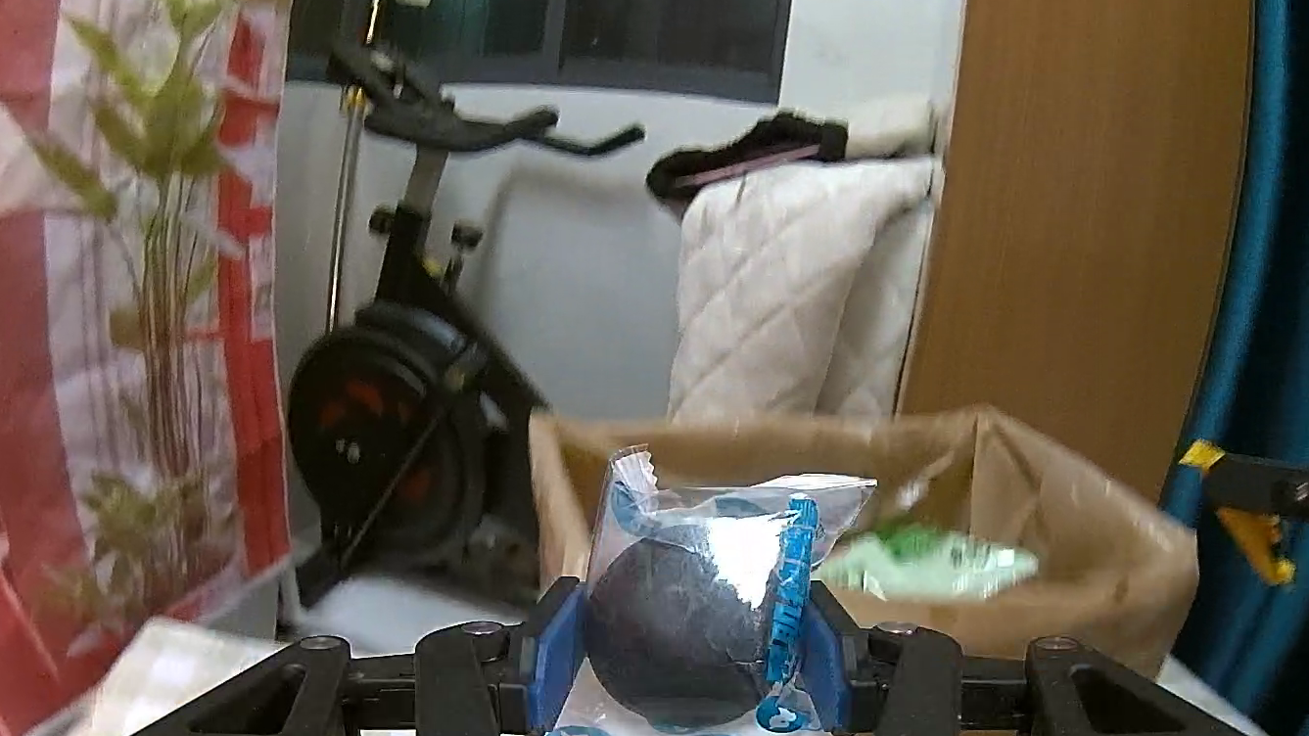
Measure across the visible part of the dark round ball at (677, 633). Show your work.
Physical size ≈ 3.9 cm
Opposite edges: (675, 727), (681, 527)
Apparent size = √((681 - 675)² + (727 - 527)²) = 200 px
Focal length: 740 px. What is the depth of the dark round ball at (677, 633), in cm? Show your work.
Distance = focal length · physical size / apparent size = 740 · 3.9 / 200 = 14.4 cm
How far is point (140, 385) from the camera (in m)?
0.756
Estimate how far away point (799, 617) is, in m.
0.134
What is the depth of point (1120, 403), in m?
0.663
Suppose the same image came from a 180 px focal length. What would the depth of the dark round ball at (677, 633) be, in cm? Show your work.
Distance = focal length · physical size / apparent size = 180 · 3.9 / 200 = 3.5 cm
